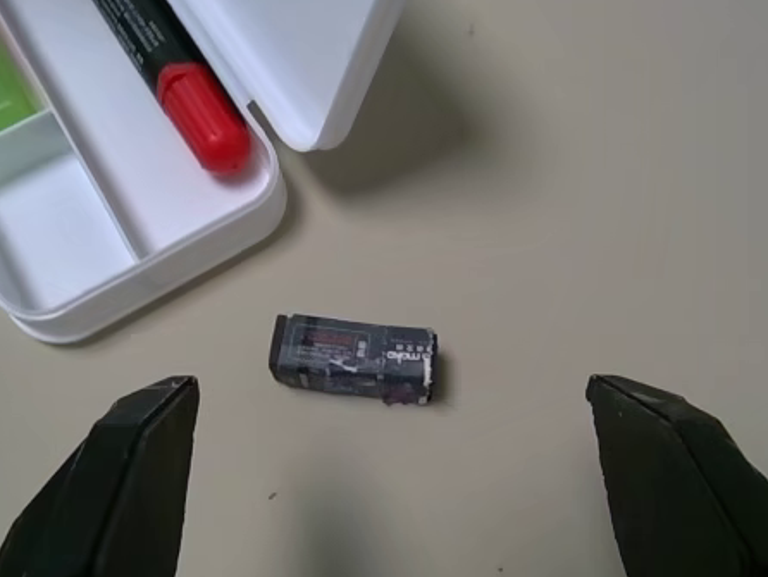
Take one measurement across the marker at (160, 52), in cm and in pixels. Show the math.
Actual span ≈ 1.8 cm
Edge pixels: (138, 67), (188, 34)
Span in the image = sqrt((188 - 138)^2 + (67 - 34)^2) = 60 px
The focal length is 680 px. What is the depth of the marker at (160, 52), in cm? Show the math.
Depth = focal length * actual span / span in the image = 680 * 1.8 / 60 = 20.4 cm
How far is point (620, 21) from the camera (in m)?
0.22
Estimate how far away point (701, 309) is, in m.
0.19
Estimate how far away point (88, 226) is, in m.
0.19
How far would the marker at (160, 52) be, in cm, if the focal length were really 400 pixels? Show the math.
Depth = focal length * actual span / span in the image = 400 * 1.8 / 60 = 12.0 cm
